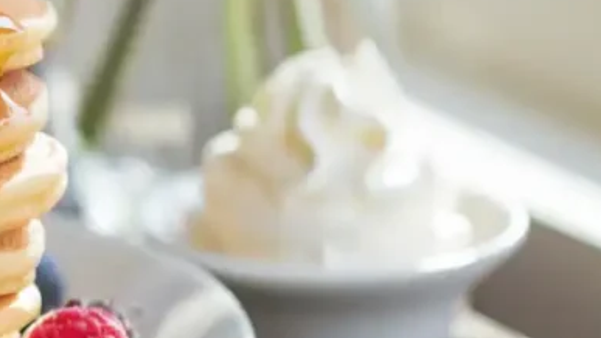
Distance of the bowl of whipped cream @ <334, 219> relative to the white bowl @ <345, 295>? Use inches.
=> Approx. 0.7 in
